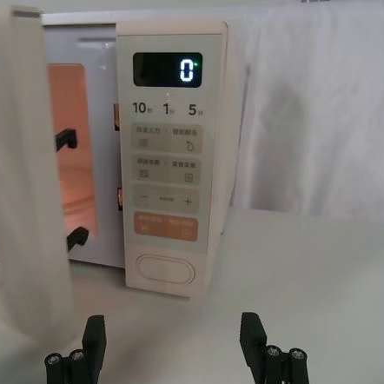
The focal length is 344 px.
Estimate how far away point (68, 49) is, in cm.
26.5
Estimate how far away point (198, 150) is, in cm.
27.2
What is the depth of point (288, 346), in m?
0.295
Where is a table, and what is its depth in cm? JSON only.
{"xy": [330, 286], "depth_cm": 37.3}
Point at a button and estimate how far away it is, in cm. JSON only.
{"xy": [165, 269], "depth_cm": 32.6}
